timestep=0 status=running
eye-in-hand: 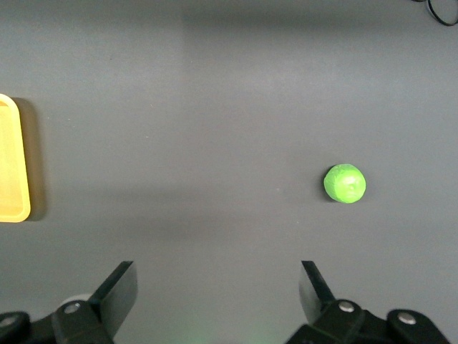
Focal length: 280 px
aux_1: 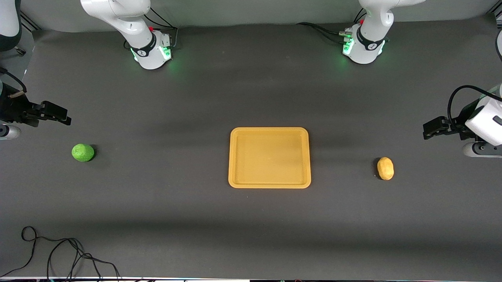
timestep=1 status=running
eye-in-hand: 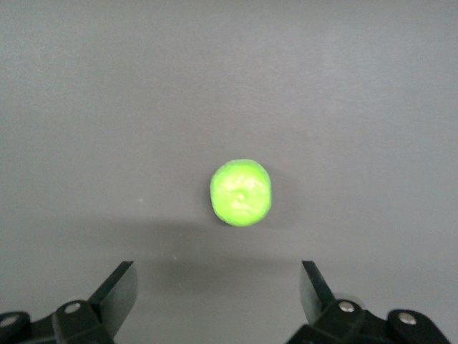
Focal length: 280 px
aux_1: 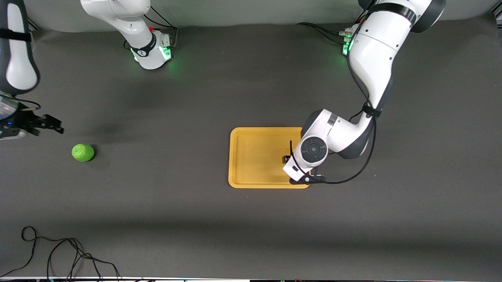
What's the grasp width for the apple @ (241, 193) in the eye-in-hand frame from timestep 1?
Somewhere near 2.5 in.
